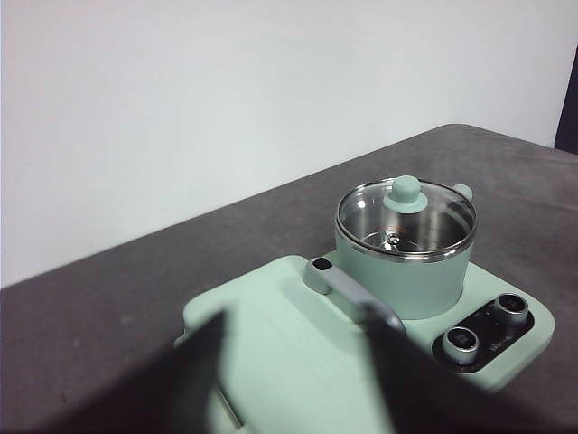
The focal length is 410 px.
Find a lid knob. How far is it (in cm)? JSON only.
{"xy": [406, 199], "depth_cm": 45.1}
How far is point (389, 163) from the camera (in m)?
0.931
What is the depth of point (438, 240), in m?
0.451
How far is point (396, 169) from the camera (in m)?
0.901
